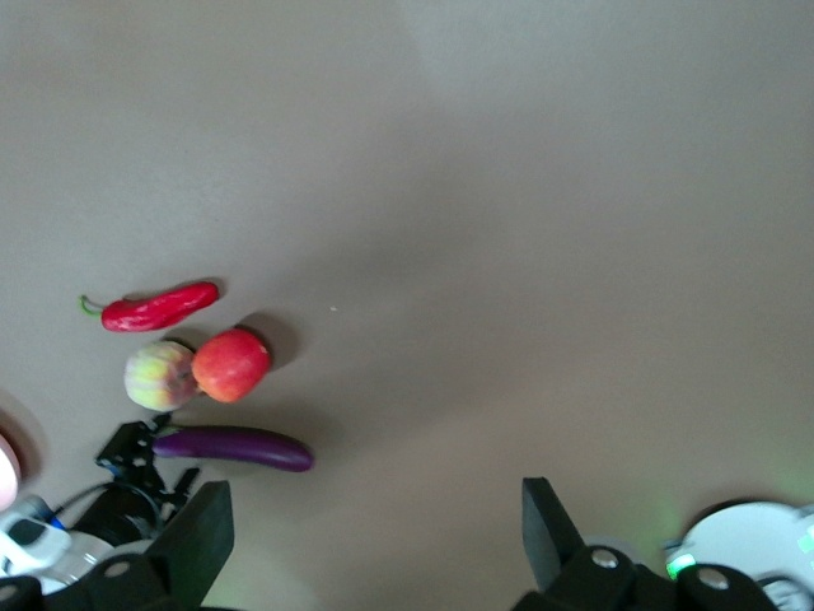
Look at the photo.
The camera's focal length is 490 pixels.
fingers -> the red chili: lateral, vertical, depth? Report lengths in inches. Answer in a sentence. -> I'd say 9.9 inches left, 0.5 inches up and 14.4 inches forward.
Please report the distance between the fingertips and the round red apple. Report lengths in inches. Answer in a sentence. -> Distance is 15.2 inches.
